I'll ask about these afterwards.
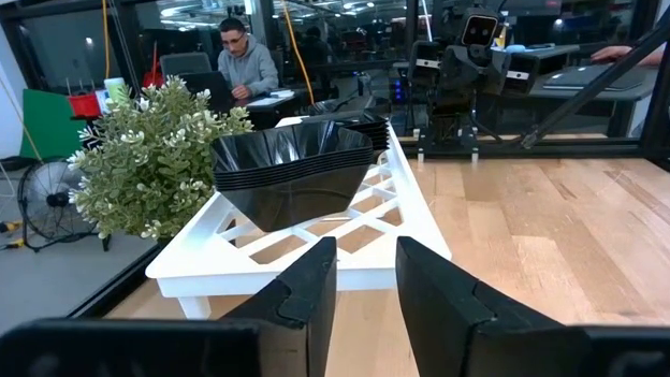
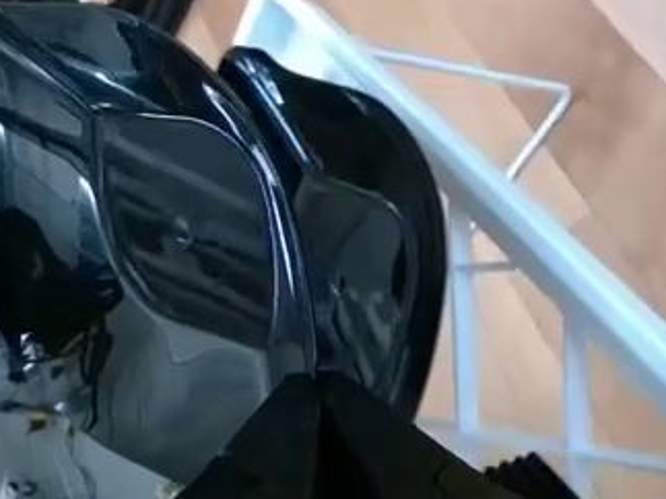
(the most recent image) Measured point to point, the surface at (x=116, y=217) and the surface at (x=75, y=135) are 0.02 meters apart.
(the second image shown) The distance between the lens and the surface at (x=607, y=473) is 0.27 meters.
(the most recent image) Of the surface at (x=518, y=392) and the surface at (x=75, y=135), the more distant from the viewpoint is the surface at (x=518, y=392).
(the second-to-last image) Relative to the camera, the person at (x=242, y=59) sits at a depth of 2.58 meters.
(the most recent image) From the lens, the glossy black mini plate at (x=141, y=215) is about 0.13 meters away.
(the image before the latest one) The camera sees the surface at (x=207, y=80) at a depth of 2.33 meters.
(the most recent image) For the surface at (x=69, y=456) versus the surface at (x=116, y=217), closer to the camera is the surface at (x=116, y=217).
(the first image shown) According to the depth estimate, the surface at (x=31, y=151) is 3.84 meters from the camera.
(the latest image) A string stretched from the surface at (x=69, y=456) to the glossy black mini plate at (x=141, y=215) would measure 3.00 meters.
